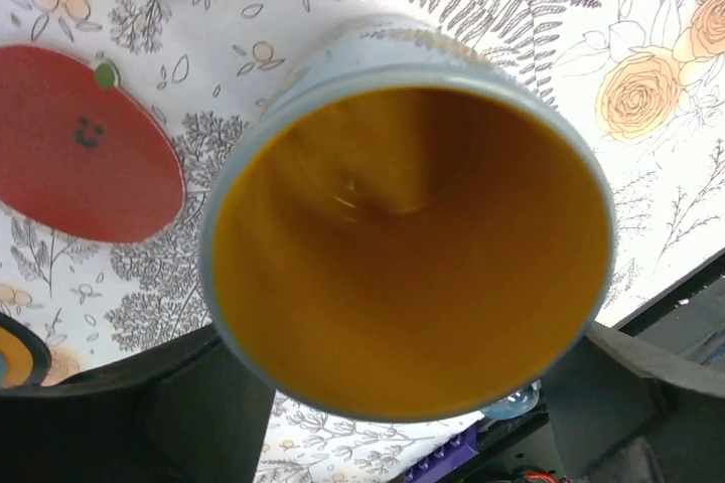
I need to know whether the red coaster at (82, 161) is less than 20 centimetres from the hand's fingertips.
Yep

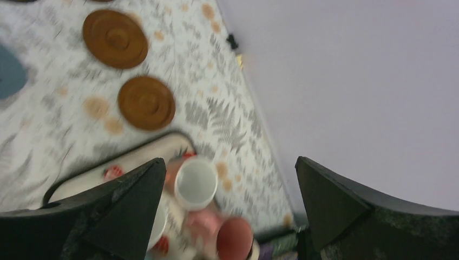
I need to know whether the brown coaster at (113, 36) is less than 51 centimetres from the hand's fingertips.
Yep

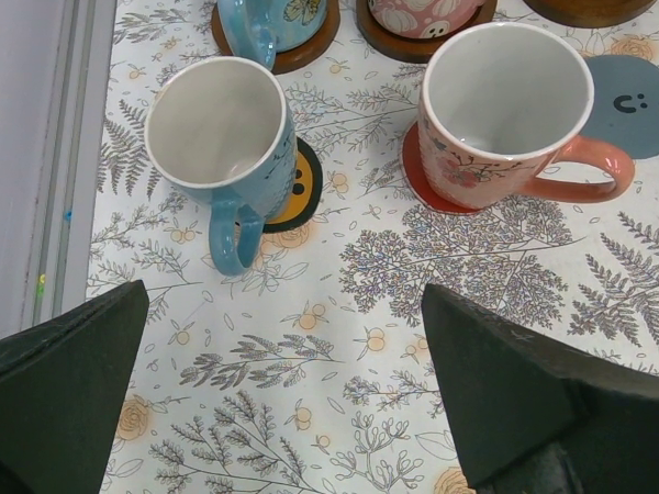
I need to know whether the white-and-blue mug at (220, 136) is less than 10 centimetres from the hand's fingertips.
Nope

